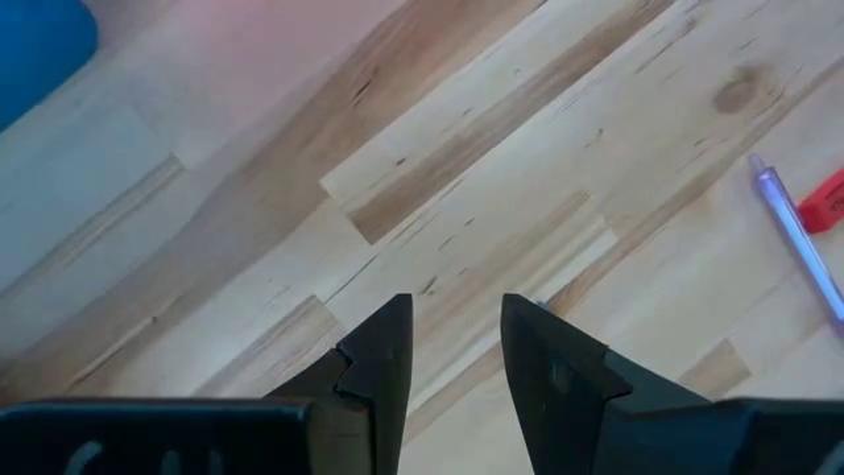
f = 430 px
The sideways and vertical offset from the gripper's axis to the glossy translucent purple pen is 19.7 cm right and 0.0 cm up.
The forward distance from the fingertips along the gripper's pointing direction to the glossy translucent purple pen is 15.5 cm.
